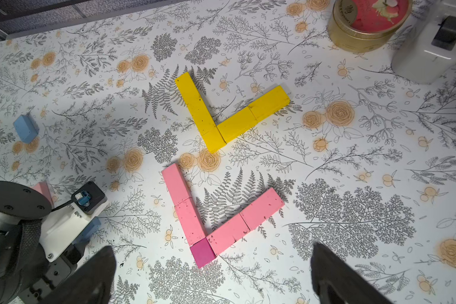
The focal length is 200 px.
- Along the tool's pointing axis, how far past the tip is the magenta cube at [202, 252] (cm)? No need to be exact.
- 13 centimetres.
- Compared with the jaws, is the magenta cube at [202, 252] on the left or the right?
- I'd say left.
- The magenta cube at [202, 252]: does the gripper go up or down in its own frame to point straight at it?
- Move down.
